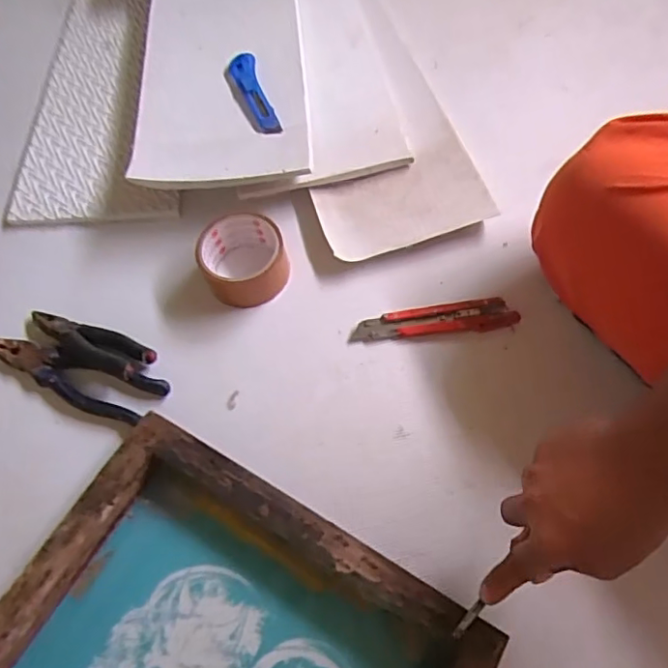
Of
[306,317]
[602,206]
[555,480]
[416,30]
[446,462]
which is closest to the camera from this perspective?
[555,480]

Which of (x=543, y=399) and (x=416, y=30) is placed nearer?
(x=543, y=399)

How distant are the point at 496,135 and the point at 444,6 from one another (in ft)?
0.791

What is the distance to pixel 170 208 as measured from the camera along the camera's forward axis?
2.107ft

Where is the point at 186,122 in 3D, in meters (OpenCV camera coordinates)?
(-0.162, -0.232, 0.634)

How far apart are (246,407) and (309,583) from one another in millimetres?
171

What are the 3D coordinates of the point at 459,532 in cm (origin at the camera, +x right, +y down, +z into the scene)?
(10.9, 17.1, 49.2)

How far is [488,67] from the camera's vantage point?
0.722 m

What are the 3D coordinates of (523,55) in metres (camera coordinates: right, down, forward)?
(0.243, -0.357, 0.726)

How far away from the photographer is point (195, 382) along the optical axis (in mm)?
568

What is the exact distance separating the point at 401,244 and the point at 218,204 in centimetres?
20.9

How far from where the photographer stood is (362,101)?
0.667 meters

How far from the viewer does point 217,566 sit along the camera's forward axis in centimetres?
49.9

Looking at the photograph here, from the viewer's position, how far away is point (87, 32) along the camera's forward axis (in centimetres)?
76.6

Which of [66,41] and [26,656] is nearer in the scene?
[26,656]

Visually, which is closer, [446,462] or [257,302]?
[446,462]

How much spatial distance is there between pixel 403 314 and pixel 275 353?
13.5 centimetres

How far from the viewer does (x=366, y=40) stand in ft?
2.356

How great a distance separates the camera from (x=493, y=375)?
1.794 ft

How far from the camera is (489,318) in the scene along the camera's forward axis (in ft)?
1.851

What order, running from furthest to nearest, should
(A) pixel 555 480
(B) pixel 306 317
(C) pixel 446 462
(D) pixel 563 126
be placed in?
(D) pixel 563 126, (B) pixel 306 317, (C) pixel 446 462, (A) pixel 555 480

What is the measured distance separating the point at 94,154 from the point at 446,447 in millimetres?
520

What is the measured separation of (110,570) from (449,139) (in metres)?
0.559
